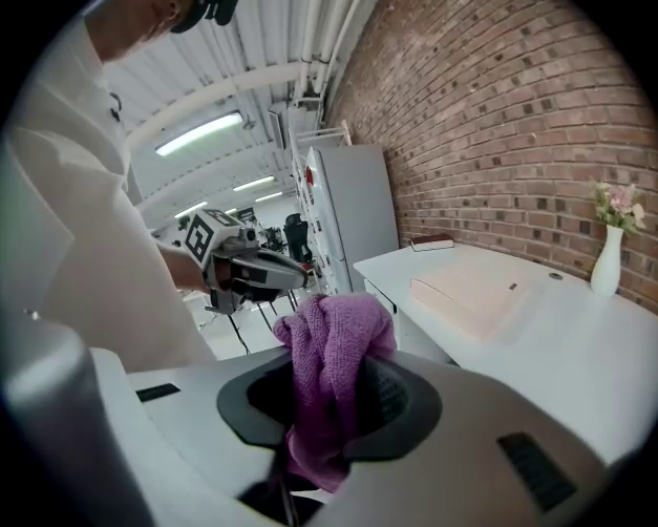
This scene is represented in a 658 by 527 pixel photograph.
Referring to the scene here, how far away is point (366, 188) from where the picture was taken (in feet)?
3.728

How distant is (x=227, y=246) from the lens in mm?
203

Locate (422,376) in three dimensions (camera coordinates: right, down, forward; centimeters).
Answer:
(4.3, 5.2, 5.7)

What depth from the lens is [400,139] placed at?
92.4 cm

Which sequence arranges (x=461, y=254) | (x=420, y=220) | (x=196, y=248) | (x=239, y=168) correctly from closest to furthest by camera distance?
(x=196, y=248) → (x=461, y=254) → (x=420, y=220) → (x=239, y=168)

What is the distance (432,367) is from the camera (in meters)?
0.062

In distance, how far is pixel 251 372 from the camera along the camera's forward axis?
0.061 meters

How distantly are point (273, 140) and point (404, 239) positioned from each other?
3.474 meters

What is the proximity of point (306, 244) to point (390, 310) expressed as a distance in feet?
7.250

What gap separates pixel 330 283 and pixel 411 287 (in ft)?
5.235

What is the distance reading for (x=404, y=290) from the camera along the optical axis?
0.519 meters

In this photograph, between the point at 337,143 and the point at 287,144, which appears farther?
the point at 287,144

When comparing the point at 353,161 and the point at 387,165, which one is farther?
the point at 387,165

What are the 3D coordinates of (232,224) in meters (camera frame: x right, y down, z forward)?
(-0.151, -0.062, 0.223)

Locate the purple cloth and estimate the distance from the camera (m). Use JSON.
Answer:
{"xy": [333, 351], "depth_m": 0.078}

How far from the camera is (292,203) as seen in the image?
449.1 centimetres

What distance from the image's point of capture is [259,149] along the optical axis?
299.4cm

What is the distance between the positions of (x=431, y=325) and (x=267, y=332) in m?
1.846
